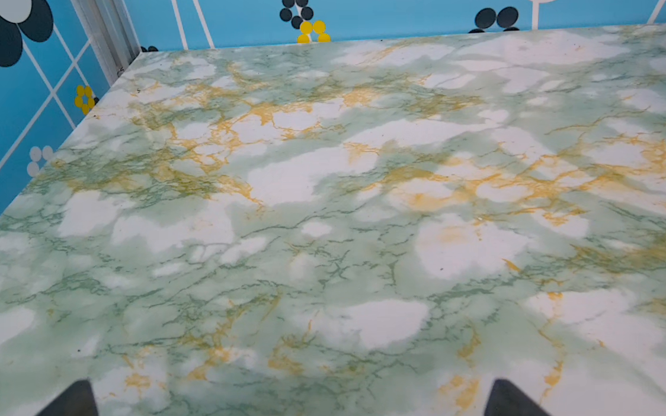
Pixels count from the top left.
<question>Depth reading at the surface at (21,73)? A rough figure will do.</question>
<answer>34 cm.</answer>
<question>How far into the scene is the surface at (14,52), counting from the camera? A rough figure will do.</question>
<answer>33 cm.</answer>
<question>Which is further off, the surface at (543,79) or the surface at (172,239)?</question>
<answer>The surface at (543,79).</answer>
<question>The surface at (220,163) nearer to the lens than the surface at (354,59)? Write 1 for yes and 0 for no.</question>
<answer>1</answer>
